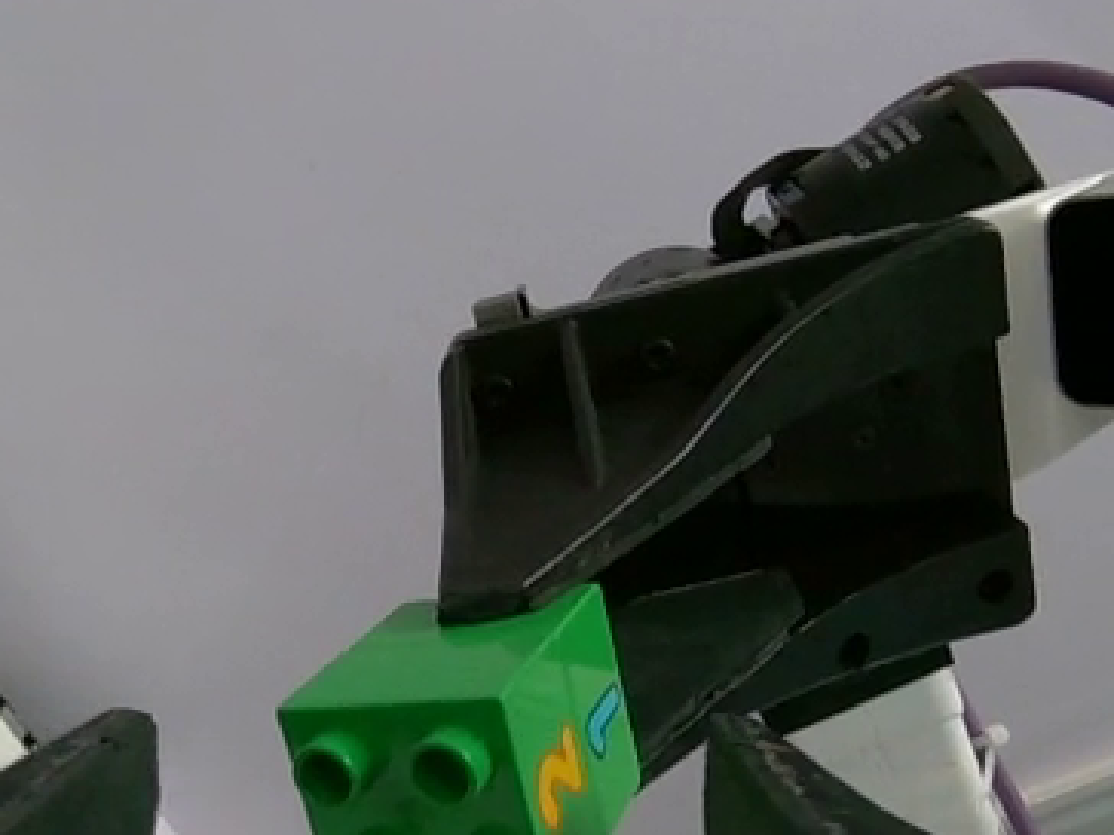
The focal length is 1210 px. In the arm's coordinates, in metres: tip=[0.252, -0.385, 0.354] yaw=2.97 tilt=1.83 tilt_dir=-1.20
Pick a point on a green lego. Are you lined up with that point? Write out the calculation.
Green lego: pixel (466, 760)
Spot straight below the gripper: (423, 736)
Gap right in the picture ≈ -0.001 m
Gap up in the picture ≈ -0.016 m
Picture right, in the arm's axes = (cos(yaw), sin(yaw)) = (cos(2.97), sin(2.97)) = (-0.985, 0.171)
Picture up, in the arm's axes = (-sin(yaw), cos(yaw)) = (-0.171, -0.985)
Move = gap right × picture right + gap up × picture up = -0.001 × (-0.985, 0.171) + (-0.016) × (-0.171, -0.985) = (0.004, 0.016) m
Goal = tip + move = (0.252, -0.385) + (0.004, 0.016) = (0.256, -0.369) m
Length of the move = √(0.004² + 0.016²) = 0.016 m
Lined up (within 0.02 m)? 0.016 < 0.02, so yes
